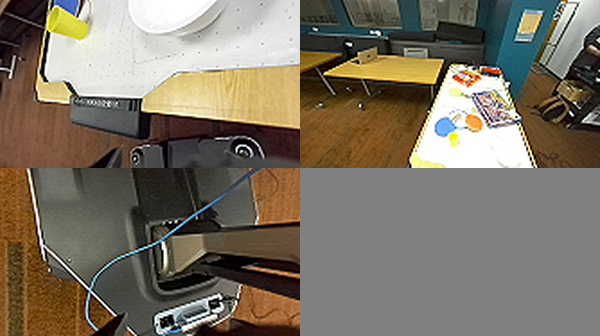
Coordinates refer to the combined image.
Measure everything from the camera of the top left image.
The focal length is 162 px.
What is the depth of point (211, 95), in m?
0.192
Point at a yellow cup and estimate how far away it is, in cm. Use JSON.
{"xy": [67, 24], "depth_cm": 40.4}
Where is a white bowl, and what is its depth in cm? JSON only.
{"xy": [175, 15], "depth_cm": 25.3}
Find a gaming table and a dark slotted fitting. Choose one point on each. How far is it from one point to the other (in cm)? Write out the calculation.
Gaming table: at (188, 63), depth ~ 22.6 cm
Dark slotted fitting: at (107, 113), depth ~ 31.8 cm
Gap in the image plane ~ 16.1 cm
Depth gap = 31.8 - 22.6 = 9.2 cm
Straight-line distance = sqrt(gap in the image plane**2 + depth gap**2) = sqrt(16.1**2 + 9.2**2) = 18.5 cm
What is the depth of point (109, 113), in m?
0.314
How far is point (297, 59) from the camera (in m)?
0.154
